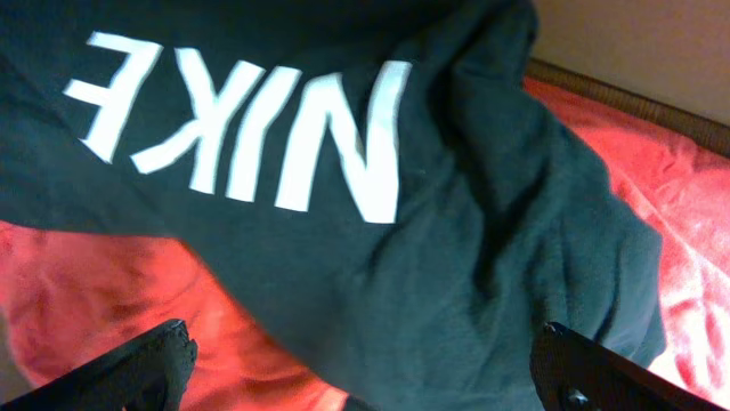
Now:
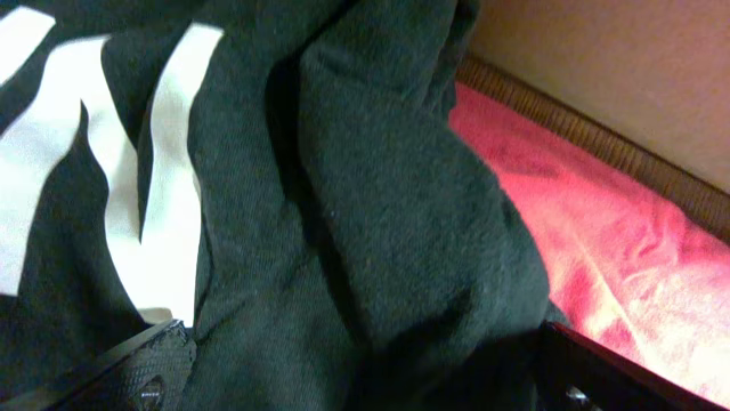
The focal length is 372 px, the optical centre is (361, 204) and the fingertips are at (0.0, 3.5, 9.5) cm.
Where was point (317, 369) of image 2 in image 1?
[467, 233]
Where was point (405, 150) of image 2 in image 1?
[507, 106]
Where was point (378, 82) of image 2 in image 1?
[490, 76]
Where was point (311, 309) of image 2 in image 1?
[462, 200]
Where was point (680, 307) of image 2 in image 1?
[699, 206]
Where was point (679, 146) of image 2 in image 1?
[690, 99]
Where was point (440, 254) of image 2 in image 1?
[530, 150]
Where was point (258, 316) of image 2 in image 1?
[432, 209]
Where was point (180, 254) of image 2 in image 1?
[388, 179]
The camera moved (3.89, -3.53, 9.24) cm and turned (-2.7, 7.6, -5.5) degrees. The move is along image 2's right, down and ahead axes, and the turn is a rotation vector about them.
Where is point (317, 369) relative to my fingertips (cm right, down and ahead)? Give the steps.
Match in image 1: (467, 233)
Lens distortion: small
Without the rotation = (467, 233) rotated by (2.7, -7.6, 5.5) degrees = (413, 222)
Disparity in y = 222 - 369 = -147 px
Pixels from centre = 222 - 204 = 18 px
Depth = (focal length * move down - pixels from centre * move ahead) / disparity = (372 * (-3.53) - 18 * 9.24) / (-147) = (-1313.16 - 166.32) / (-147) = -1479.48 / (-147) = 10.1 cm
Right of the camera = (x - centre x) * depth / focal length = (317 - 361) * 10.1 / 372 = -1.2 cm
Down from the camera = (y - centre y) * depth / focal length = (369 - 204) * 10.1 / 372 = 4.5 cm
From the fingertips = (right, down, depth) - fingertips = (-1.2, 4.5, 10.1) - (0.0, 3.5, 9.5) = (-1.2, 1.0, 0.6) cm
Between the fingers? maybe
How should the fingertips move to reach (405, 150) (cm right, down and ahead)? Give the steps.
Match in image 1: (507, 106)
Lens distortion: small
Without the rotation = (507, 106) rotated by (2.7, -7.6, 5.5) degrees = (463, 103)
Disparity in x = 463 - 405 = 58 px
Pixels from centre = 463 - 361 = 102 px
Depth = (focal length * move right - pixels from centre * move ahead) / disparity = (372 * 3.89 - 102 * 9.24) / 58 = (1447.08 - 942.48) / 58 = 504.6 / 58 = 8.7 cm
Right of the camera = (x - centre x) * depth / focal length = (405 - 361) * 8.7 / 372 = 1.0 cm
Down from the camera = (y - centre y) * depth / focal length = (150 - 204) * 8.7 / 372 = -1.3 cm
From the fingertips = (right, down, depth) - fingertips = (1.0, -1.3, 8.7) - (0.0, 3.5, 9.5) = (1.0, -4.8, -0.8) cm
Between the fingers? no
